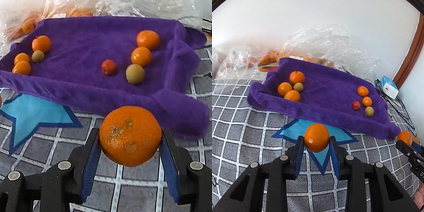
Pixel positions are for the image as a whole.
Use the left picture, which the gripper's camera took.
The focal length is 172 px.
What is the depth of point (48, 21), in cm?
37.8
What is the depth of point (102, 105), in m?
0.201
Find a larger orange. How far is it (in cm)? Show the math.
Location: (130, 136)
Endpoints: (104, 119), (156, 152)
Apparent size = √((156 - 104)² + (152 - 119)²) = 62 px
Actual size ≈ 3.9 cm
Depth = focal length × actual size / apparent size = 172 × 3.9 / 62 = 10.8 cm
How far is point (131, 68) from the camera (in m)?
0.234
